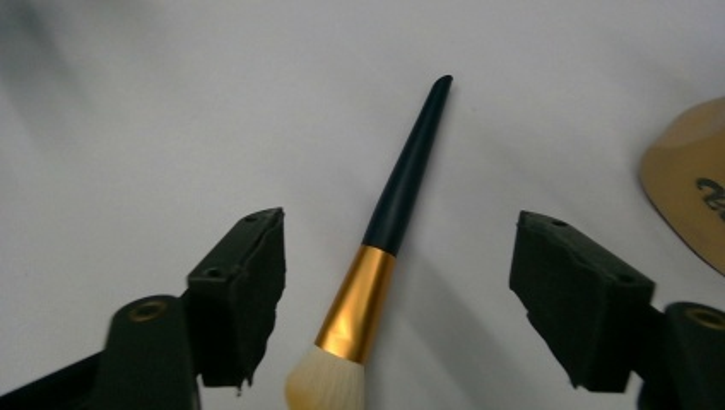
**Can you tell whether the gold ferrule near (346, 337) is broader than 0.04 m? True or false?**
False

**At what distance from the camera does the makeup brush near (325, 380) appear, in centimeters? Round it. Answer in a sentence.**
The depth of the makeup brush near (325, 380) is 14 cm.

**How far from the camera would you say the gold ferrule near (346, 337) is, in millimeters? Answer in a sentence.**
The distance from the camera to the gold ferrule near (346, 337) is 151 mm.

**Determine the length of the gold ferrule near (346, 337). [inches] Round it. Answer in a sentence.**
The object referred to as the gold ferrule near (346, 337) is roughly 2 in long.

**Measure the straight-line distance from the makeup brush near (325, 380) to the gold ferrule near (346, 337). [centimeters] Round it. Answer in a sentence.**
The estimated distance from the gold ferrule near (346, 337) to the makeup brush near (325, 380) is 2 cm.

